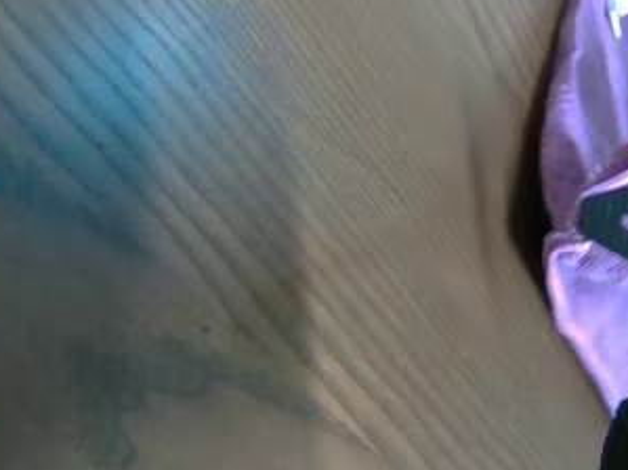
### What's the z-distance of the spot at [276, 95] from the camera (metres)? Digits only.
0.217

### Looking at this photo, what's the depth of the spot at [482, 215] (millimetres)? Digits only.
300

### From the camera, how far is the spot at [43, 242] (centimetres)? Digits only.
15.7

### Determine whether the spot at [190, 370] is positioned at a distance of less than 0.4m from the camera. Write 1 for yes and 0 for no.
1

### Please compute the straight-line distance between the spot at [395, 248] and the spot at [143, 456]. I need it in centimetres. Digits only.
12.0

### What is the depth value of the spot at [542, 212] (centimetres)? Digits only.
34.2

